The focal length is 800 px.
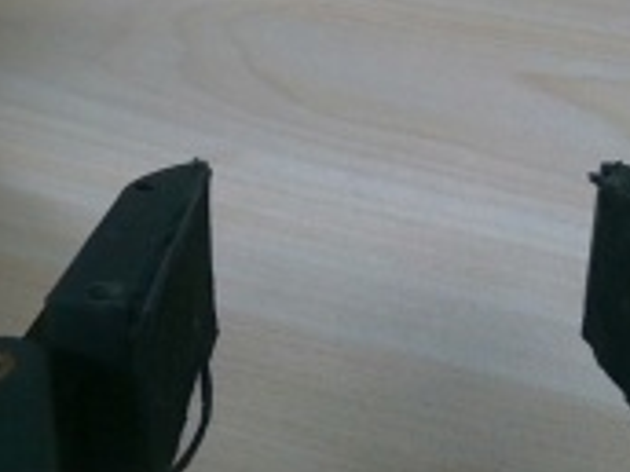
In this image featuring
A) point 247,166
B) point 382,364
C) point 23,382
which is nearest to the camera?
point 23,382

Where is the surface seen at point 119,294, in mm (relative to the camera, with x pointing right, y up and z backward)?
(-17, -5, -72)

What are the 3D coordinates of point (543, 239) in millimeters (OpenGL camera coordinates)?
(46, -1, -158)

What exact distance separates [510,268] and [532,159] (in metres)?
0.03

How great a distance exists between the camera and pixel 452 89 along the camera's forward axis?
17.7 cm

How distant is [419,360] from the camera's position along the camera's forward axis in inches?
5.83

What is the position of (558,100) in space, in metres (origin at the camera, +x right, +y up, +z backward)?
(0.054, 0.030, -0.174)

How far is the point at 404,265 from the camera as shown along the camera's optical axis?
15.7 cm

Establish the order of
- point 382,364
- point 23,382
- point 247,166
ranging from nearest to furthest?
point 23,382 → point 382,364 → point 247,166

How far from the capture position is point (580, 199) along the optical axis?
162mm

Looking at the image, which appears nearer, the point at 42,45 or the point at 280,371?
the point at 280,371

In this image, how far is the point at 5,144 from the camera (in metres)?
0.18

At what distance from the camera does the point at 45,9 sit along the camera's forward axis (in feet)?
0.64

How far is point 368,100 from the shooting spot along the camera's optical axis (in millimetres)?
176

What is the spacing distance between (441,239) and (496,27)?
0.06 m

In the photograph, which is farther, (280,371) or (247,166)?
(247,166)

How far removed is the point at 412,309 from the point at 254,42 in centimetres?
7.6

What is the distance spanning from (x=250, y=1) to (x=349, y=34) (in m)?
0.03

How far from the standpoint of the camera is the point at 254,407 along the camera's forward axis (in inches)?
5.73

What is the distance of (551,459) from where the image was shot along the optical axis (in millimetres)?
139

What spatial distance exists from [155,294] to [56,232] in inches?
3.87

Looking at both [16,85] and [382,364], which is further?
[16,85]

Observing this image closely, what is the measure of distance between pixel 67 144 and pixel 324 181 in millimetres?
58
